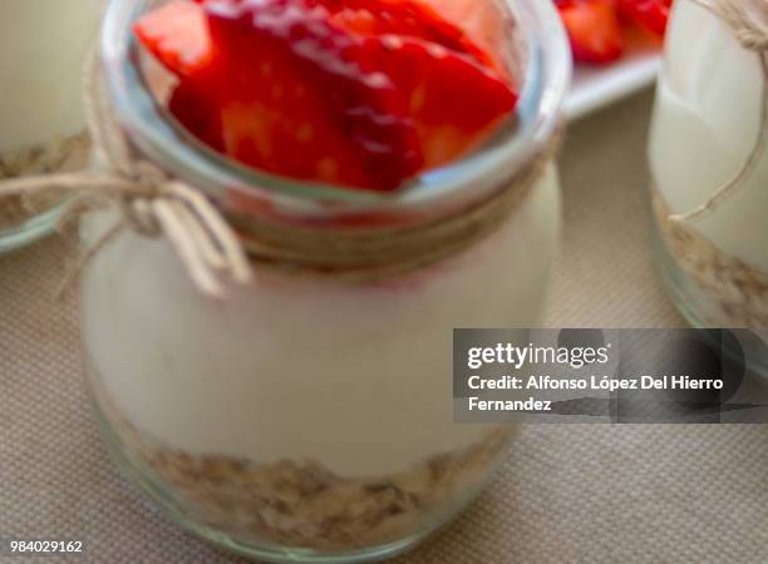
### What's the distance between the creamy white dessert @ (309, 351) and the oat granola layer @ (313, 493)? Round it. Tell me briefly.
My estimate is 3 centimetres.

### How far away does the creamy white dessert @ (309, 351) sit from the point where this was shot? Round it. Tell me briefly.
That's 24 centimetres.

### What depth does the camera see the red strawberry piece @ (444, 95) at? Round it. Tell me briefly.
Approximately 24 centimetres.

### For this image, is the camera closer to the surface at (452, 287) or not, when compared with the surface at (55, 474)? Return a boolean.
true

### Who is nearer to the camera, the oat granola layer @ (313, 493) or the surface at (683, 163)? Tell me briefly.
That's the oat granola layer @ (313, 493).

### Estimate depth: the surface at (310, 394). Round it. Tell me briefly.
25 centimetres.

